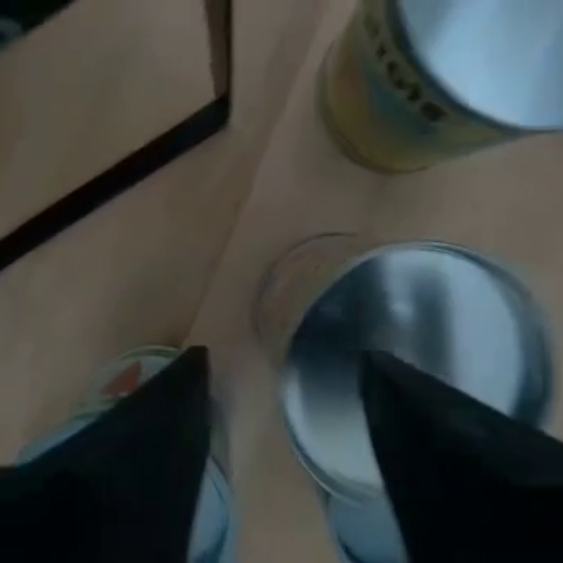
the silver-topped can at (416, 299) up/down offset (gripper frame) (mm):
13 up
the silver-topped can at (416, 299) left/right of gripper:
right
